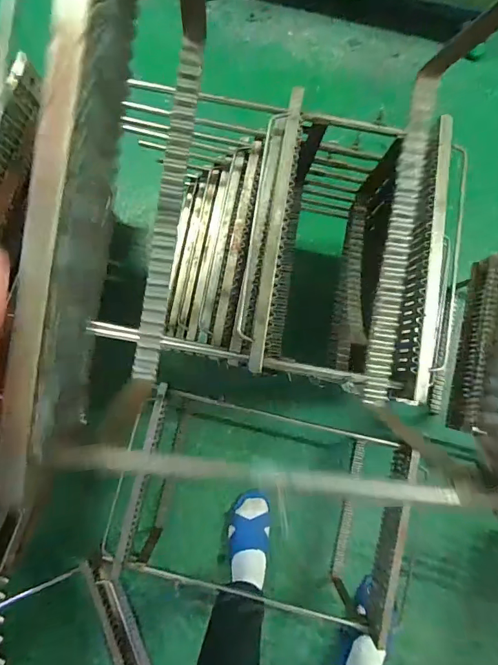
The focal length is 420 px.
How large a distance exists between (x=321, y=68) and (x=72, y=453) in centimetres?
140.3

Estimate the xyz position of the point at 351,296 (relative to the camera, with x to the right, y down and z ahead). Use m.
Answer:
(0.189, -0.068, 0.783)

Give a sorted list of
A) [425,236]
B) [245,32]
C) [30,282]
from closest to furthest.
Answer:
[30,282]
[425,236]
[245,32]

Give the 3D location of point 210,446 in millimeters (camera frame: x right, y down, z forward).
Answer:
(-104, 304, 1150)

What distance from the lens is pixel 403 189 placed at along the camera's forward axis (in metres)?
0.458

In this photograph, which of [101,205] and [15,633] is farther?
[15,633]

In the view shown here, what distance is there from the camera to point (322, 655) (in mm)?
1112

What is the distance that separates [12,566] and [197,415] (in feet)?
1.646

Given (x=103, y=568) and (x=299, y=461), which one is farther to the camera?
(x=299, y=461)

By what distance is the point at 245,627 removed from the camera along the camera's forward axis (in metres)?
0.749

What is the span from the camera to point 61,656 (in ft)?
3.634

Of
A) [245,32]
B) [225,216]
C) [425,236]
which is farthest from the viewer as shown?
[245,32]

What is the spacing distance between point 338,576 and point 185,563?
39.3 centimetres

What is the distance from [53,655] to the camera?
109.8 centimetres

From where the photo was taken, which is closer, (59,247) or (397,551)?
(59,247)

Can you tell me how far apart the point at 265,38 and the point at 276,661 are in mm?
1779

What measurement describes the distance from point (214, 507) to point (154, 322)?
862 millimetres

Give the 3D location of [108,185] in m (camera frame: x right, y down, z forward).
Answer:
(-0.098, -0.103, 0.284)

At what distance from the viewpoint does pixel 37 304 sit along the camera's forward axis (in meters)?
0.232

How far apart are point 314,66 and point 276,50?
0.140m

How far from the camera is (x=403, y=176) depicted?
455 mm

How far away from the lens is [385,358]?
1.577 feet

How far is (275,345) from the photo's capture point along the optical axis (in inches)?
31.96
